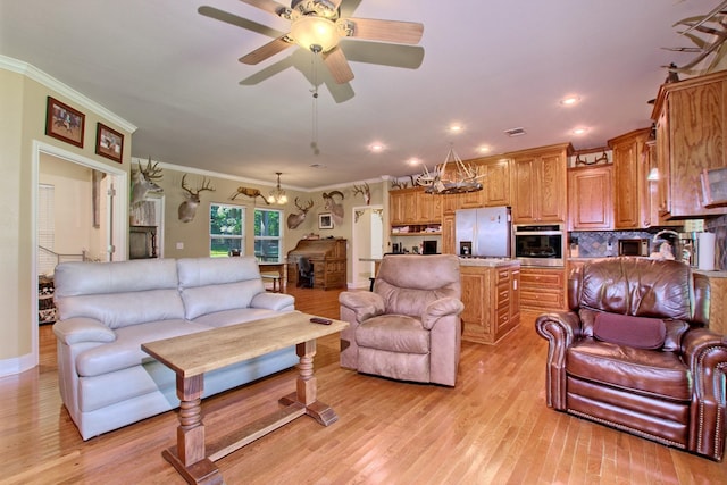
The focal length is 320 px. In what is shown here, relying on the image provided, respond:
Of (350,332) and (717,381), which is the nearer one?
(717,381)

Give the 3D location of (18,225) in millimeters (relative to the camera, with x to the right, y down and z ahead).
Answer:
(-3147, -156, 2930)

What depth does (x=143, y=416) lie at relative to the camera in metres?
2.09

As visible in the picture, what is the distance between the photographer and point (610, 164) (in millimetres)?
4879

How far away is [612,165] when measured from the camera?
191 inches

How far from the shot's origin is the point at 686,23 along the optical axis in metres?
2.28

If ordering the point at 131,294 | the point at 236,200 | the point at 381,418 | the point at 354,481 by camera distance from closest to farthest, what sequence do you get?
the point at 354,481, the point at 381,418, the point at 131,294, the point at 236,200

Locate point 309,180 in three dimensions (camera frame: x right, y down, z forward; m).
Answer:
(-1.33, -1.54, 7.92)

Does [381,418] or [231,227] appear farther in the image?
[231,227]

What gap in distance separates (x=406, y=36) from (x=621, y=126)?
4074mm

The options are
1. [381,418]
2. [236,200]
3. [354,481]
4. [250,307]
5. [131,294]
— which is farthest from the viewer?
[236,200]

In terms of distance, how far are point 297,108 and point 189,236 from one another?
4448mm

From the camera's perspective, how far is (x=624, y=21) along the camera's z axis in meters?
2.25

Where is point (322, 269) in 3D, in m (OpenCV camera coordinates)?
(-1.03, 0.68, 7.99)

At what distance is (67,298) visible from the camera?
2.35m

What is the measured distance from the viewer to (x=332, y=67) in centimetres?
226

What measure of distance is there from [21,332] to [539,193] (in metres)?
6.64

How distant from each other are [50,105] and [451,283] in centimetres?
428

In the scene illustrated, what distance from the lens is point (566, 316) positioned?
227cm

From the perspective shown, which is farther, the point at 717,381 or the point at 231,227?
the point at 231,227

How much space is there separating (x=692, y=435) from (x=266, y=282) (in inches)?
243

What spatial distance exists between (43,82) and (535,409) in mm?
5101

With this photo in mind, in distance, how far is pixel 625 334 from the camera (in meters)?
2.15
